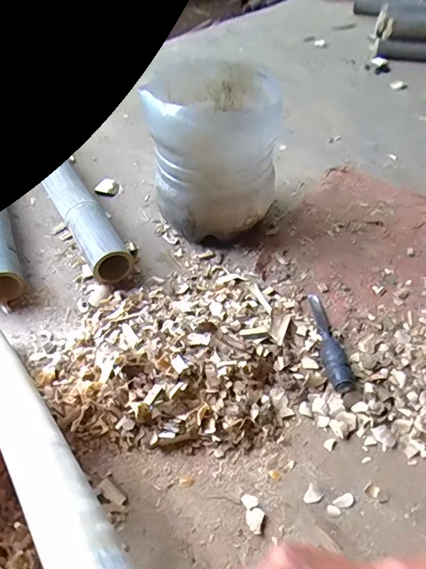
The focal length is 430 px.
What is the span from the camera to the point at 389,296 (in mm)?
754

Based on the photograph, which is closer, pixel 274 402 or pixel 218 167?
pixel 274 402

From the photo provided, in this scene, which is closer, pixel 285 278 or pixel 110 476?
pixel 110 476

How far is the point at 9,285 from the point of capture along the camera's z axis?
72.9 centimetres

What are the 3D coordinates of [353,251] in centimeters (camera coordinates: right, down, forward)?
(27.1, -6.4, 83.3)

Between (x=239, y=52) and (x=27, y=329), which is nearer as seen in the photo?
(x=27, y=329)

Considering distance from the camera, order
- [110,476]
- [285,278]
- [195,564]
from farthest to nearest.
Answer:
1. [285,278]
2. [110,476]
3. [195,564]

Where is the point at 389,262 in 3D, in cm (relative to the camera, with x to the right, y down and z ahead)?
(33.2, -4.1, 81.0)

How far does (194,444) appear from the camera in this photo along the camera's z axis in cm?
58.2

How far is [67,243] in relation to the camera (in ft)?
2.812

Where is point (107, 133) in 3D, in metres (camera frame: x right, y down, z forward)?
(-0.285, -0.407, 1.160)

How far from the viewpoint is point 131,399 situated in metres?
0.583

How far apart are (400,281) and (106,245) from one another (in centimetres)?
52.6

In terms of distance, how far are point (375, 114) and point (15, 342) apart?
122.6 cm

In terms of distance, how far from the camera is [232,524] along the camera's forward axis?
1.702 feet

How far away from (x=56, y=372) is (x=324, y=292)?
18.22 inches

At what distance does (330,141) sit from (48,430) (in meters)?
1.024

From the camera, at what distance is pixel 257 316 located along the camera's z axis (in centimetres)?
72.5

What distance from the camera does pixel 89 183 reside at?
997mm

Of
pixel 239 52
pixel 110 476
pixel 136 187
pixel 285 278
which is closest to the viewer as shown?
pixel 110 476

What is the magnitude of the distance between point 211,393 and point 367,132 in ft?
3.576

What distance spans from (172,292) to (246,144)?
282 millimetres

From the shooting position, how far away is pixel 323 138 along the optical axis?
118.2 centimetres
